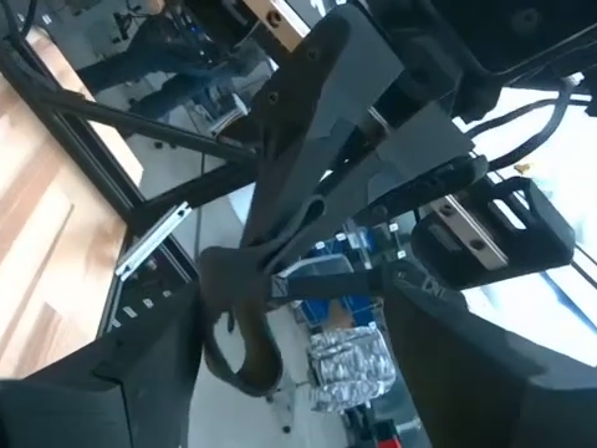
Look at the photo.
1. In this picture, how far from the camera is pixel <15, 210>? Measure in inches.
16.1 inches
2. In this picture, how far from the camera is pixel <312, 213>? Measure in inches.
4.8 inches
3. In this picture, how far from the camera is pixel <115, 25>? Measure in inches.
112.7 inches
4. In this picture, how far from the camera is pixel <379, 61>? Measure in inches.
5.3 inches
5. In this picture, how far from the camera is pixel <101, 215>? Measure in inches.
22.3 inches
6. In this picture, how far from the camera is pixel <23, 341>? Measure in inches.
13.9 inches
